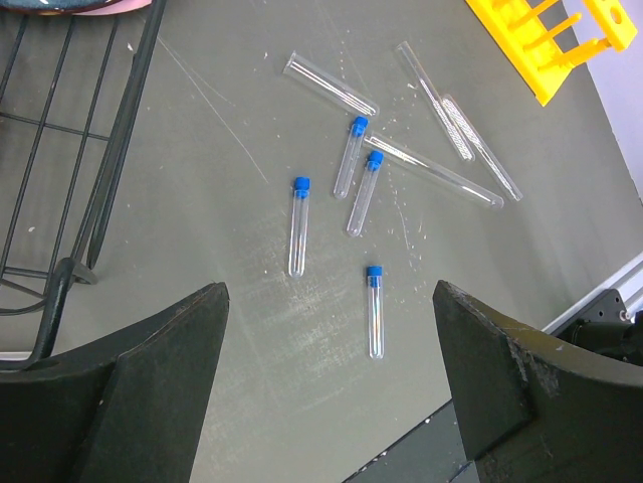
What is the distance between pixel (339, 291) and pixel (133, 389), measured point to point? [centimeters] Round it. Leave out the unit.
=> 28
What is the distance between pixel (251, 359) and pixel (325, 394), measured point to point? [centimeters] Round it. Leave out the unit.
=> 7
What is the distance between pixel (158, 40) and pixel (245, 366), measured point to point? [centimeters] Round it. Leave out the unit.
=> 28
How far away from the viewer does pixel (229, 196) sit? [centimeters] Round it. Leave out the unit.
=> 33
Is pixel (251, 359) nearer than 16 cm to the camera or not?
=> no
